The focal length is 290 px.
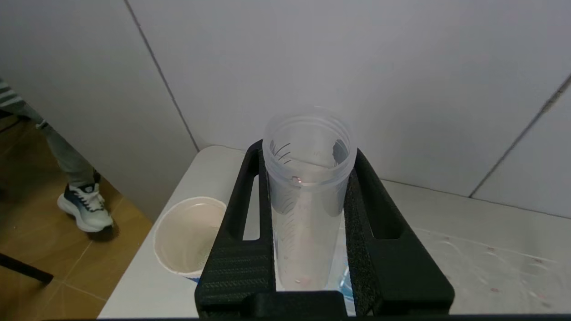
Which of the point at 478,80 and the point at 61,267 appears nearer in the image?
the point at 478,80

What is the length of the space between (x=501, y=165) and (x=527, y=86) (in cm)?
10.9

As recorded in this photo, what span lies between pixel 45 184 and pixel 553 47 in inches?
71.83

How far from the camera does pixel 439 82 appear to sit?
0.27 metres

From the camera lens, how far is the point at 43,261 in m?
1.18

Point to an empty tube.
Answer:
(307, 188)

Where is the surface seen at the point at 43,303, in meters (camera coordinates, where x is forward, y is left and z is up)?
(1.077, 0.902, -0.535)

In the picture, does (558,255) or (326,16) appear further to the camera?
(558,255)

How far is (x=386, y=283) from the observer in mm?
67

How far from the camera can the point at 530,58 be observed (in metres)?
0.23

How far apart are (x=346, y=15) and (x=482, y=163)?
23.0 cm

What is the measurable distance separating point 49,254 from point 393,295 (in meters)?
1.55

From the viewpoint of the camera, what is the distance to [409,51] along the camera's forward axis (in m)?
0.26

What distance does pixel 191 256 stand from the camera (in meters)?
0.30

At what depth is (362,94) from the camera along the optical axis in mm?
309

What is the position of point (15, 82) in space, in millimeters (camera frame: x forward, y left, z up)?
(542, 509, 148)

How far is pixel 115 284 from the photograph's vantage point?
108.6 centimetres
